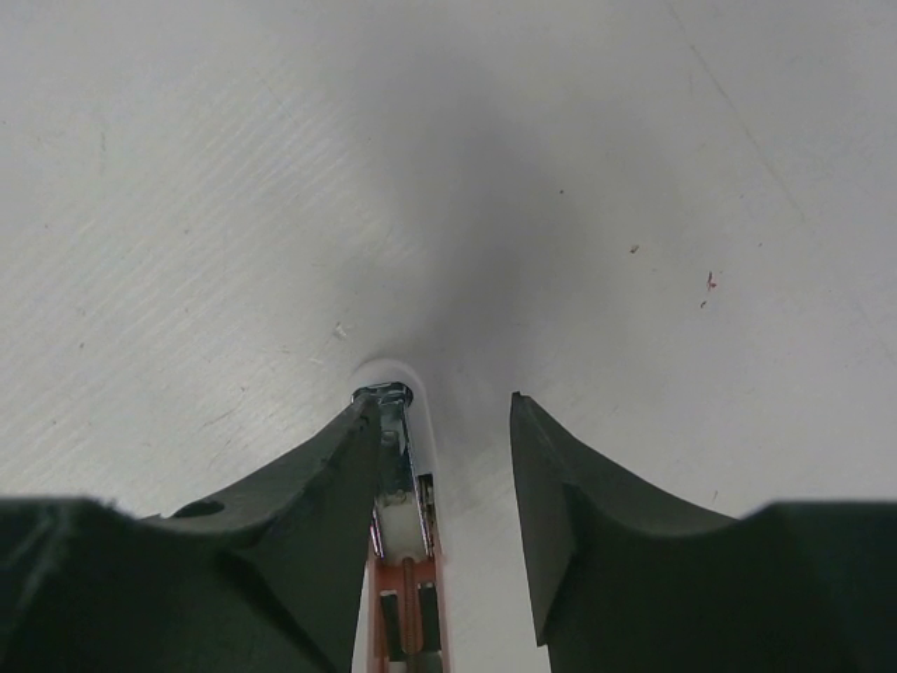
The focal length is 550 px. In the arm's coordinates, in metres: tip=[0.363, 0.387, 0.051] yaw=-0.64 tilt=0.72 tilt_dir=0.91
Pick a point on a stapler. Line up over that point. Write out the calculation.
Stapler: at (408, 470)
Where the gripper would land: (444, 379)
Offset right in the picture ≈ -0.011 m
Offset up in the picture ≈ -0.025 m
Picture right, in the arm's axes = (cos(yaw), sin(yaw)) = (cos(-0.64), sin(-0.64)) = (0.802, -0.597)
Picture up, in the arm's axes = (-sin(yaw), cos(yaw)) = (0.597, 0.802)
Move = offset right × picture right + offset up × picture up = -0.011 × (0.802, -0.597) + (-0.025) × (0.597, 0.802) = (-0.024, -0.013) m
New position = tip + move = (0.363, 0.387) + (-0.024, -0.013) = (0.339, 0.374) m
Distance to move = √((-0.024)² + (-0.013)²) = 0.027 m
Lined up already (within 0.02 m)? 0.027 ≥ 0.02, so no
